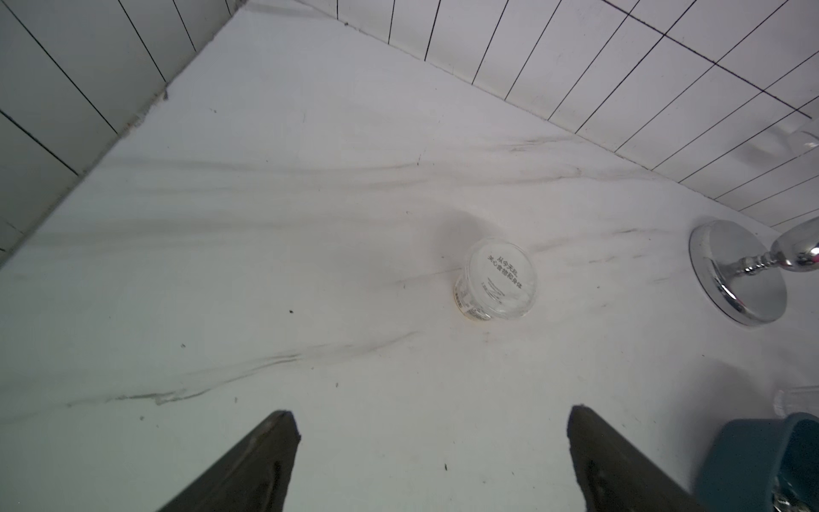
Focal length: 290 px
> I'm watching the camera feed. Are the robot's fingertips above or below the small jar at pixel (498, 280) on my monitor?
In the camera image, the robot's fingertips are below the small jar at pixel (498, 280).
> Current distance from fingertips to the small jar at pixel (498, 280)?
It's 16.7 centimetres.
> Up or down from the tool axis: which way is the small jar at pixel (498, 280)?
Move the gripper down.
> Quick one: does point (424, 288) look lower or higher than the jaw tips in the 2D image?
Point (424, 288) is higher in the 2D image.
